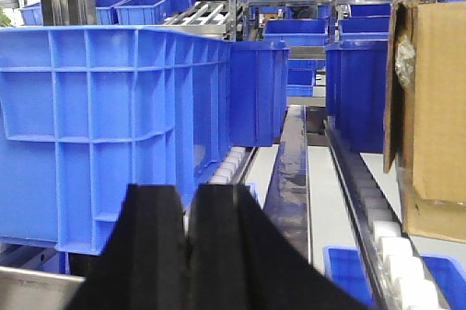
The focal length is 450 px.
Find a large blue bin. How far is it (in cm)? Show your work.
Pixel: (258, 62)
Edges: (257, 145), (260, 41)
Apparent size = √((260 - 257)² + (145 - 41)²) = 104 px
Actual size ≈ 16.9 cm
Depth = focal length × actual size / apparent size = 450 × 16.9 / 104 = 73.1 cm
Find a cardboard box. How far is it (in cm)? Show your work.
Pixel: (432, 126)
Edges: (432, 4), (432, 236)
Apparent size = 236 - 4 = 232 px
Actual size ≈ 19.7 cm
Depth = focal length × actual size / apparent size = 450 × 19.7 / 232 = 38.2 cm
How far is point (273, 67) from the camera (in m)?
0.717
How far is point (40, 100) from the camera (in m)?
0.340
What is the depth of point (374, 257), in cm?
39.3
